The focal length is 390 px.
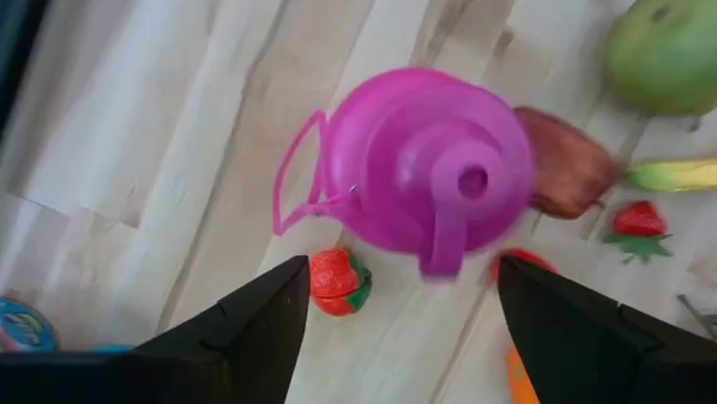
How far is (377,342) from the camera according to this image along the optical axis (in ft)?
0.966

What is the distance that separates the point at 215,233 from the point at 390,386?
0.176 m

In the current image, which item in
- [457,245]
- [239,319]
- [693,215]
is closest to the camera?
[239,319]

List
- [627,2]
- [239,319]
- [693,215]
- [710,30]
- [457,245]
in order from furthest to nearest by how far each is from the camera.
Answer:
[693,215] → [627,2] → [710,30] → [457,245] → [239,319]

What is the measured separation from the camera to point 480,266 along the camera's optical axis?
0.949 ft

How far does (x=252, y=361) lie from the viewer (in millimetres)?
68

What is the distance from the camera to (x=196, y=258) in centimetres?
27.9

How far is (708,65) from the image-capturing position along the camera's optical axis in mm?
214

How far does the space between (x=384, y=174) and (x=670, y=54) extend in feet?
0.744

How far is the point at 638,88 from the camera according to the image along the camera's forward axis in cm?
23.9

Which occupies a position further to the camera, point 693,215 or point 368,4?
point 693,215

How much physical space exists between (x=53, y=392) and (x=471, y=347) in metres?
0.302

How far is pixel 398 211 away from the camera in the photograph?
3.86 inches

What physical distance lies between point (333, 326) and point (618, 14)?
1.002 ft

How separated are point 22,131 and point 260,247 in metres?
0.173

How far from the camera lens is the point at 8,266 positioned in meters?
0.274

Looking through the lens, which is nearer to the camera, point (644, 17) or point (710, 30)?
point (710, 30)

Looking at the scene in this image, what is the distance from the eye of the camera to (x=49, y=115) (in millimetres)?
261

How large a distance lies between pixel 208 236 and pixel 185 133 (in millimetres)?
73

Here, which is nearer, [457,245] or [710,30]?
[457,245]

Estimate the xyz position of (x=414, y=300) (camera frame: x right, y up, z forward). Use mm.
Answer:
(42, -74, 291)

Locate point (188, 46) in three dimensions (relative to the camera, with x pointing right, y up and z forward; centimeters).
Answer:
(-11.2, 10.3, 25.9)

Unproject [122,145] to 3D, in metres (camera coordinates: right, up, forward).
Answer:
(-0.159, 0.038, 0.266)
